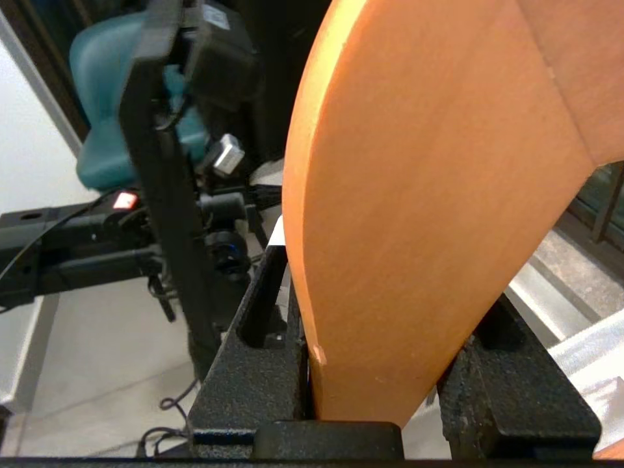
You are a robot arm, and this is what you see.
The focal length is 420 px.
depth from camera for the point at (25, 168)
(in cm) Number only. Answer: 164.6
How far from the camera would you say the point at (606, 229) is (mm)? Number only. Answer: 883
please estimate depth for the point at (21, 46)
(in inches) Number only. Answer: 56.6
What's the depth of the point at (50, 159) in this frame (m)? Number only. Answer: 1.631
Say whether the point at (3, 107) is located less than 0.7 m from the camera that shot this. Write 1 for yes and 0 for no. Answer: 0
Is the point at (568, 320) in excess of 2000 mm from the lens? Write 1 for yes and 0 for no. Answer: 0
